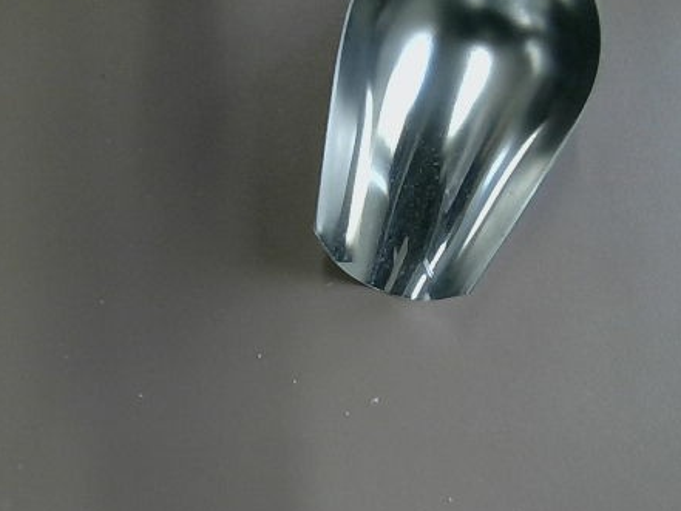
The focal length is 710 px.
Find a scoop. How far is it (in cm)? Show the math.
Pixel: (467, 70)
Endpoints: (332, 101), (568, 136)
Size in the image = sqrt((568 - 332)^2 + (136 - 101)^2) = 239 px
Real size ≈ 9.3 cm
Distance = focal length * real size / size in the image = 710 * 9.3 / 239 = 27.6 cm
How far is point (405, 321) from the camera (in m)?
0.311
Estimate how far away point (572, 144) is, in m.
0.308
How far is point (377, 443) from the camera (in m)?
0.312
